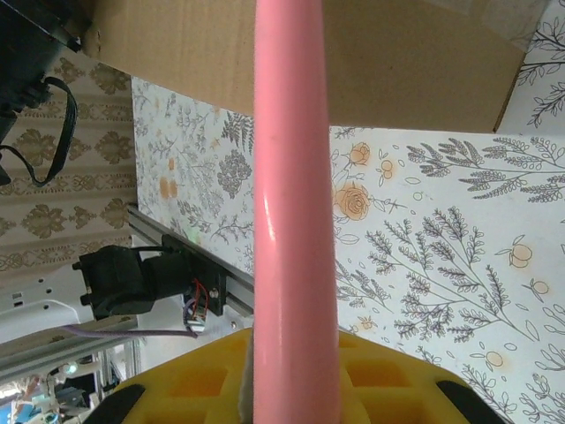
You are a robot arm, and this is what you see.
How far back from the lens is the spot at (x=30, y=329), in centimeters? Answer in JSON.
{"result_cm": 38.4}

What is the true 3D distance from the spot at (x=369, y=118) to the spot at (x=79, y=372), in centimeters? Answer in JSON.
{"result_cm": 135.2}

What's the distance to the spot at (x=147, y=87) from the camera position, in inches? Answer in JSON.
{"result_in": 23.2}

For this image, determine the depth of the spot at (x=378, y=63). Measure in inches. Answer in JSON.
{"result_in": 4.5}

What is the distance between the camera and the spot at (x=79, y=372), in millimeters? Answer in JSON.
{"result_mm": 1127}

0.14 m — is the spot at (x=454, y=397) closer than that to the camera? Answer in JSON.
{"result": true}

